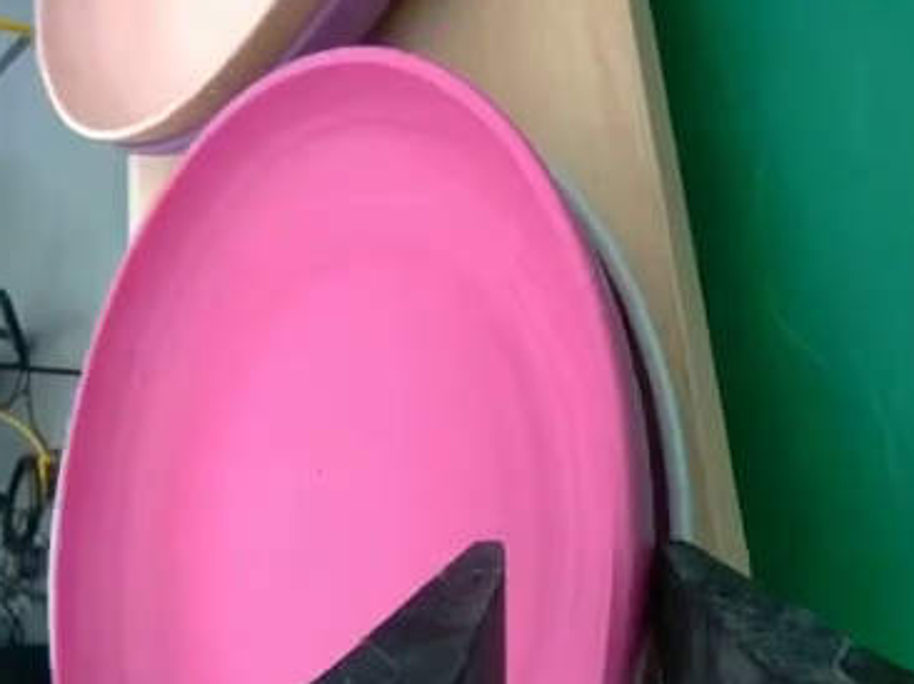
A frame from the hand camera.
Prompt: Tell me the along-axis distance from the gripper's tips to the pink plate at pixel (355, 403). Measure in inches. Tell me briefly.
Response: About 3.1 in along the axis.

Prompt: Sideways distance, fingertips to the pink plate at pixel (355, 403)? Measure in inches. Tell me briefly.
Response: Around 1.8 in left.

